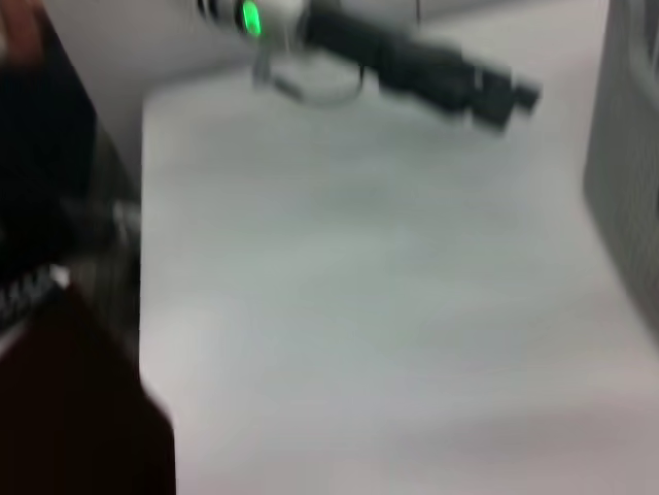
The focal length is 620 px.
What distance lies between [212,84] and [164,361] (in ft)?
1.239

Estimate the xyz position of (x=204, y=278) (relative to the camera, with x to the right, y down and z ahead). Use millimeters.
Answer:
(-107, 23, 507)

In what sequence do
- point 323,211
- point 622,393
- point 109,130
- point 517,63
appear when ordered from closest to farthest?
point 622,393
point 323,211
point 517,63
point 109,130

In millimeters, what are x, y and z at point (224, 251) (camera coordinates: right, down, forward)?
(-93, 1, 525)

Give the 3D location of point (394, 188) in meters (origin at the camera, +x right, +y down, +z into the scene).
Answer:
(0.052, -0.055, 0.547)

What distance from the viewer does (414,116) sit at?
615 mm

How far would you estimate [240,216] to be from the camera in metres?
0.552

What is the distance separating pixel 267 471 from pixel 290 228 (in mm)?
211

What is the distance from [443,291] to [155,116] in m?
0.400

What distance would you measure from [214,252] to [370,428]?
0.211 metres

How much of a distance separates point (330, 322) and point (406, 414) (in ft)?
0.302

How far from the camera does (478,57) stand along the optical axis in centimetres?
67.1

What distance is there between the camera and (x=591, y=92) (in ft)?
1.962

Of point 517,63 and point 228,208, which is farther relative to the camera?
point 517,63

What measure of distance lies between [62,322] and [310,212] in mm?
446

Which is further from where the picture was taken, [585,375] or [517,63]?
[517,63]

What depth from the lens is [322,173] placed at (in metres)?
0.575

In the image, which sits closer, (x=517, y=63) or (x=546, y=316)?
(x=546, y=316)

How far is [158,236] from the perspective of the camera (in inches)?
21.67

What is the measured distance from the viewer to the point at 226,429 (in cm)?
41.3

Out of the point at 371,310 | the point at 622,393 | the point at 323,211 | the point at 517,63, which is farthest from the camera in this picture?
the point at 517,63

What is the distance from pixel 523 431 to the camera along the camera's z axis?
0.381m

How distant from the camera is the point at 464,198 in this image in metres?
0.525
